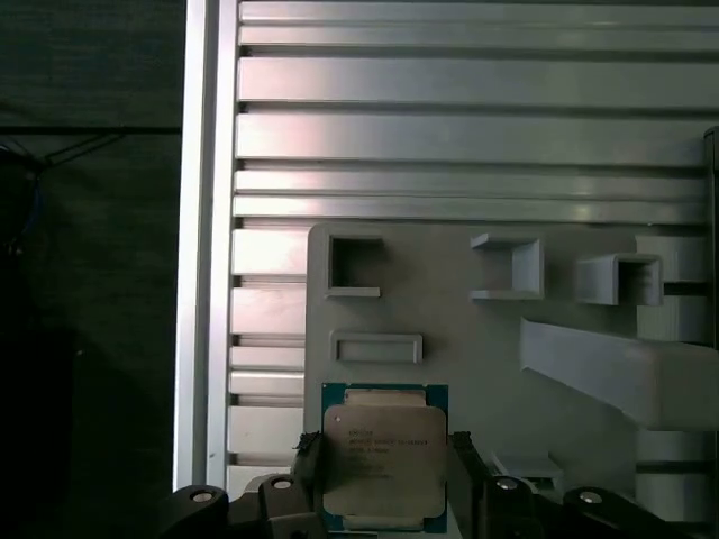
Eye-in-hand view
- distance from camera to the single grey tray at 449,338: 292 millimetres
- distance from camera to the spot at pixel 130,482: 1134 millimetres
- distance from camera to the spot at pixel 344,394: 162 millimetres
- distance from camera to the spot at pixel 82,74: 1189 millimetres
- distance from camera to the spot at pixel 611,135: 301 millimetres
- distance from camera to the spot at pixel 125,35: 1188 millimetres
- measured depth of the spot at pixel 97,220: 1167 millimetres
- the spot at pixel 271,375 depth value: 300 millimetres
